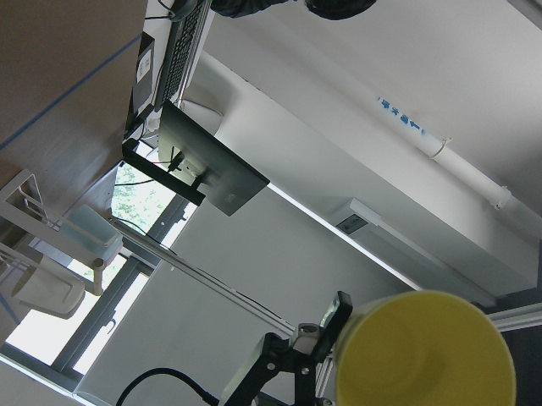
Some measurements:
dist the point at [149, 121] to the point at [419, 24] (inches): 69.4
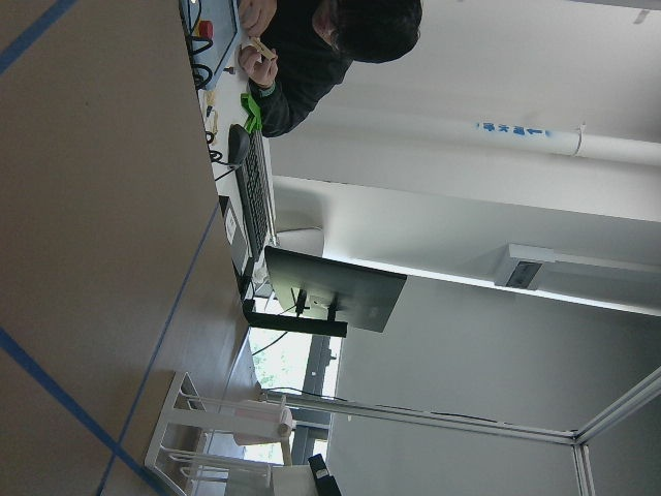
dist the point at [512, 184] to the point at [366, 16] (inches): 62.0
